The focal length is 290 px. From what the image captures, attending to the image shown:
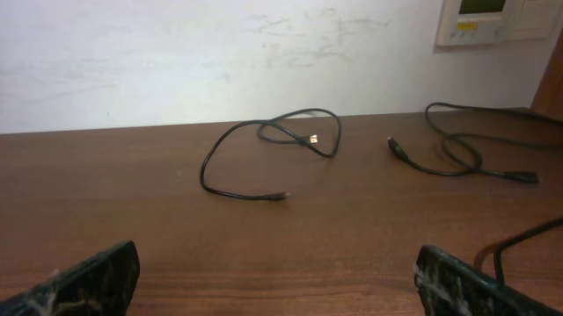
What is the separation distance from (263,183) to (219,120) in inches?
10.22

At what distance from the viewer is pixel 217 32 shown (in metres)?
0.533

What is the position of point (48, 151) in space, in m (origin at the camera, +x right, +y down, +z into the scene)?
(-0.441, -0.010, 0.542)

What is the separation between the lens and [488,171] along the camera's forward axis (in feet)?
1.369

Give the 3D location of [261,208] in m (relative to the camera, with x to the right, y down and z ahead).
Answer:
(-0.023, 0.068, 0.375)

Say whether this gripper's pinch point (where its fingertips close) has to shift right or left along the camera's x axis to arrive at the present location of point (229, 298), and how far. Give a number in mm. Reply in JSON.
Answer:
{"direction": "left", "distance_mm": 46}

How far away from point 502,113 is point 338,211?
49.2 cm

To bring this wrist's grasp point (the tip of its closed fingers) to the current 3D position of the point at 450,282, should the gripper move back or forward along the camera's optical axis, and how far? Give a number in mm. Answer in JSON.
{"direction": "back", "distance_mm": 18}

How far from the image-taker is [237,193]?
15.95 inches

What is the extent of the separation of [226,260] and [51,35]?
54.7cm

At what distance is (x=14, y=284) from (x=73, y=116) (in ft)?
1.393

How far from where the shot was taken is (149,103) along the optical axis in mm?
600

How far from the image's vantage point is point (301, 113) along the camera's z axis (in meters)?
0.622

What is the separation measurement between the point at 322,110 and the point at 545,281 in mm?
444

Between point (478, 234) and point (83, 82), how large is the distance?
2.341 feet

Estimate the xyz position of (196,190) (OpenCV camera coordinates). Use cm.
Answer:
(-12.0, 4.8, 41.5)

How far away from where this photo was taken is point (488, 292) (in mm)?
64

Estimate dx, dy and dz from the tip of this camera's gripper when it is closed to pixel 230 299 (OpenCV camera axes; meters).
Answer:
(-0.046, 0.099, 0.171)

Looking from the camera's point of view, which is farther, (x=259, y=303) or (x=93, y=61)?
(x=93, y=61)

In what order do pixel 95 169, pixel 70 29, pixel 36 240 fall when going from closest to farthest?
pixel 36 240
pixel 95 169
pixel 70 29

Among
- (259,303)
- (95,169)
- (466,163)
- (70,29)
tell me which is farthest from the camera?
(70,29)

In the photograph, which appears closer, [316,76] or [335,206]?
[335,206]

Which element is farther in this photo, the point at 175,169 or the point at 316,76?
the point at 316,76

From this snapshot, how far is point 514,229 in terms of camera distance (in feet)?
1.058

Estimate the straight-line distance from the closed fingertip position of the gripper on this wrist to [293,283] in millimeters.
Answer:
203

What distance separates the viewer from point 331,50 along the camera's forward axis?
0.556m

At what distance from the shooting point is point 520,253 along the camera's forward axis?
295 millimetres
